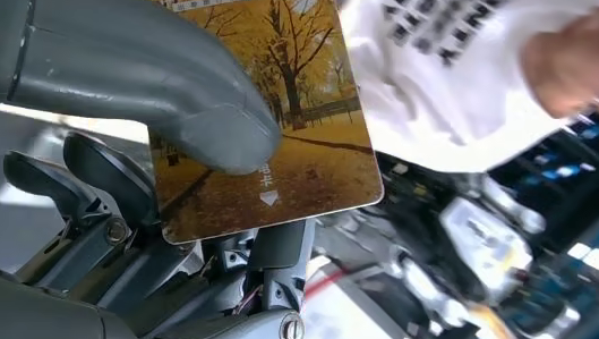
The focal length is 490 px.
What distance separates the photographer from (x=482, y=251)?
194.7 cm

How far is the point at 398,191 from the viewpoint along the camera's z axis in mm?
2138

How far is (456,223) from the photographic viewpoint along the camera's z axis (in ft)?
6.510

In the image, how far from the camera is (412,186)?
2.156m

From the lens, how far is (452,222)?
198.3 cm
